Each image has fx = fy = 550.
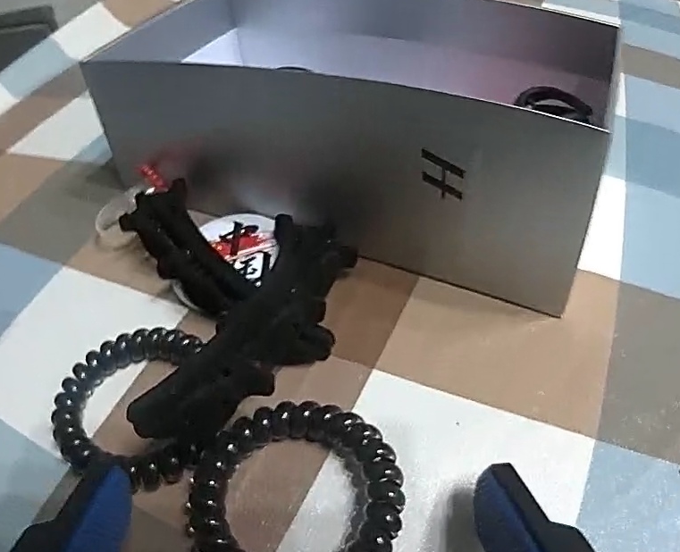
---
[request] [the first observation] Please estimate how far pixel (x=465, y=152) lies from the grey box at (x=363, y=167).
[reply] Around 32 mm.
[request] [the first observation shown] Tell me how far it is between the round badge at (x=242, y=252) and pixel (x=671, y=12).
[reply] About 466 mm, straight-line.
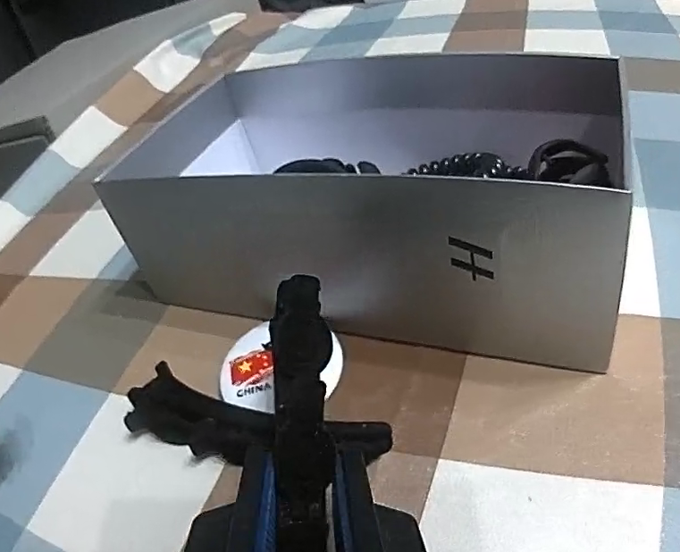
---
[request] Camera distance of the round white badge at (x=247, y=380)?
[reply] 179 mm or so.
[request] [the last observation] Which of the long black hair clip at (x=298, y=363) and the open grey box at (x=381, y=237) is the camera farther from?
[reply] The open grey box.
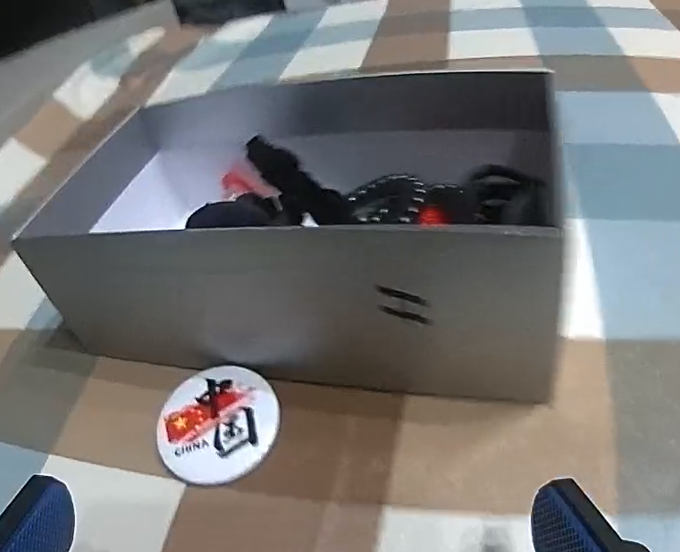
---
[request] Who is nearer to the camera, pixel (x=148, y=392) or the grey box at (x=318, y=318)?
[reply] The grey box at (x=318, y=318), it seems.
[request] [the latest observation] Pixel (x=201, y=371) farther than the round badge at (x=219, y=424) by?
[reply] Pixel (x=201, y=371) sits 28 mm further back.
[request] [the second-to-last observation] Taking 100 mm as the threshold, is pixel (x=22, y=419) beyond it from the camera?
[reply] yep
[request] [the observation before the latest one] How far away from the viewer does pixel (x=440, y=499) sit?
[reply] The camera is 137 mm from pixel (x=440, y=499).
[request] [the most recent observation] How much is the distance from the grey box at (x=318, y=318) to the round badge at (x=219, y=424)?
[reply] Around 49 mm, point to point.
